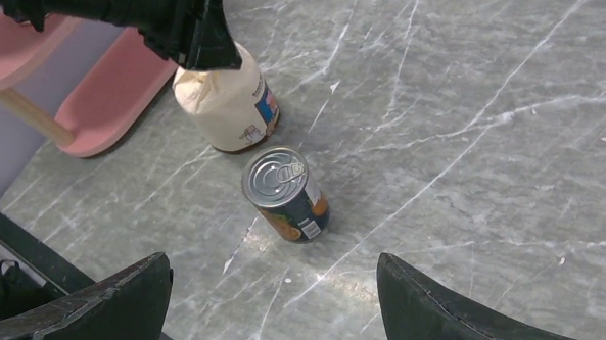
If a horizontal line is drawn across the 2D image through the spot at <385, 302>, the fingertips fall above it.
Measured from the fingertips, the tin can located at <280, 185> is 0.276 meters away.
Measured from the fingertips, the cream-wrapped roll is 0.398 meters away.
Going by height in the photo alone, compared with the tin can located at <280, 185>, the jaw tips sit lower.
